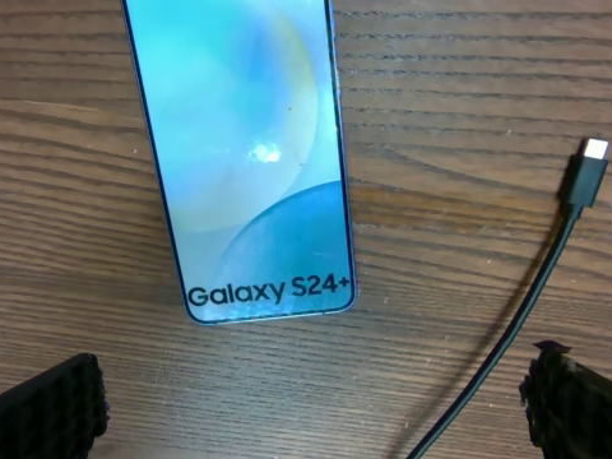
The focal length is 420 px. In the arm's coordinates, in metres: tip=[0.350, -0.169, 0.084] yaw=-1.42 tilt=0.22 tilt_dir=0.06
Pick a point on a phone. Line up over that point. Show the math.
Phone: at (235, 56)
Going straight down, the gripper lands at: (297, 263)
Offset right in the image ≈ -0.023 m
Offset up in the image ≈ 0.081 m
Image right, in the arm's axes = (cos(yaw), sin(yaw)) = (cos(-1.42), sin(-1.42)) = (0.150, -0.989)
Image up, in the arm's axes = (-sin(yaw), cos(yaw)) = (0.989, 0.150)
Move = offset right × image right + offset up × image up = -0.023 × (0.150, -0.989) + 0.081 × (0.989, 0.150) = (0.077, 0.035) m
Target = tip + move = (0.350, -0.169) + (0.077, 0.035) = (0.427, -0.134) m
Distance to move = √(0.077² + 0.035²) = 0.085 m
Already lined up (within 0.02 m)? 0.085 ≥ 0.02, so no
